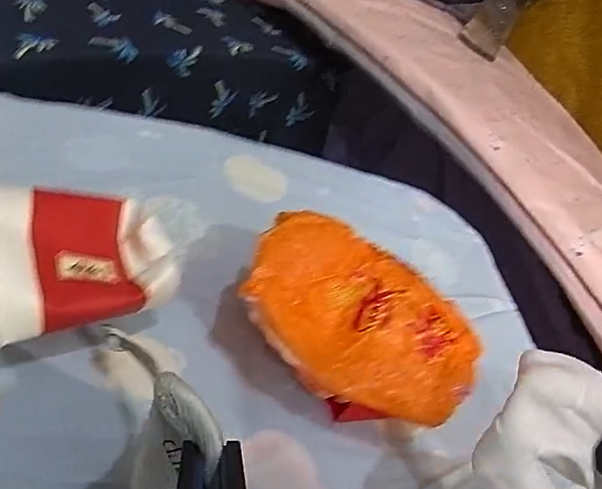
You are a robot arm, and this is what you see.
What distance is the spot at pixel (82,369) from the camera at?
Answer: Around 8.6 inches.
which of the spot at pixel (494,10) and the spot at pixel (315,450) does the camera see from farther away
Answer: The spot at pixel (494,10).
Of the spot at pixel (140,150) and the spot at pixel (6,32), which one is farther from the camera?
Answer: The spot at pixel (6,32).
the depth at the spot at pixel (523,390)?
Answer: Around 7.2 inches.
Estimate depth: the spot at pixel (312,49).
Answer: Around 29.1 inches.
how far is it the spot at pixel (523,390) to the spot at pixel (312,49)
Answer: Around 25.6 inches.
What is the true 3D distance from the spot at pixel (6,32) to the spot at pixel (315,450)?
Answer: Around 18.6 inches.
